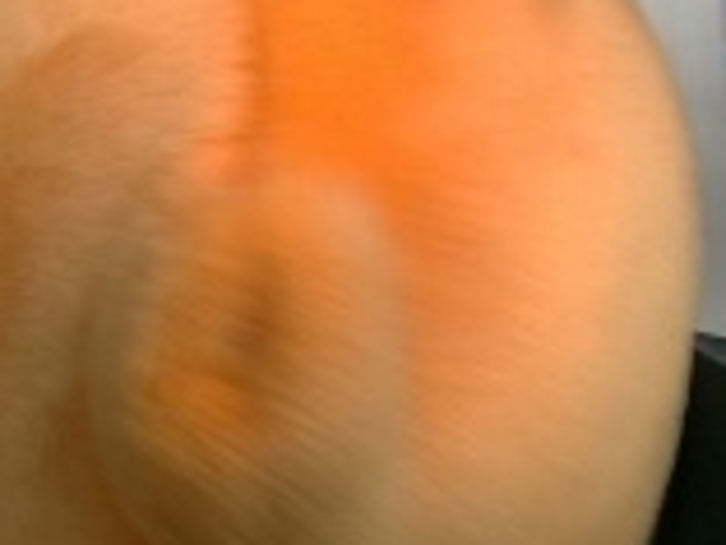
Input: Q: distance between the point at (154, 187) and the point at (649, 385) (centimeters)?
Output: I get 4.3 centimeters.
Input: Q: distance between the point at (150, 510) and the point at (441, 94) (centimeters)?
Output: I get 4.5 centimeters.
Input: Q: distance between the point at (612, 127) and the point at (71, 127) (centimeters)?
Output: I get 4.3 centimeters.
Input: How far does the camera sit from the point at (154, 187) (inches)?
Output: 2.9 inches.
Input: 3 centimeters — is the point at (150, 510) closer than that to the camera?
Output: No
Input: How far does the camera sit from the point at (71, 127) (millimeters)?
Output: Roughly 77 millimeters from the viewpoint.
